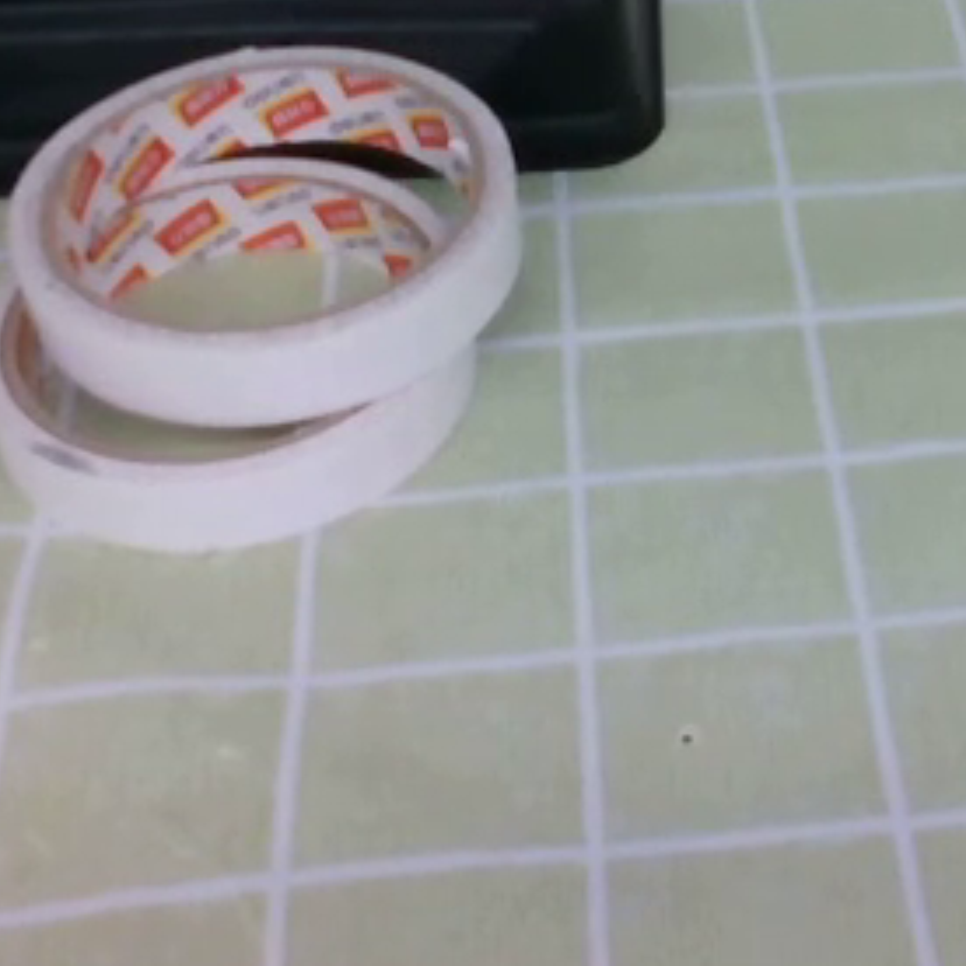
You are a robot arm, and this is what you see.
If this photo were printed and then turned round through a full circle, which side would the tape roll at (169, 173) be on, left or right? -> left
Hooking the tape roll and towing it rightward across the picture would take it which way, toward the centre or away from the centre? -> toward the centre
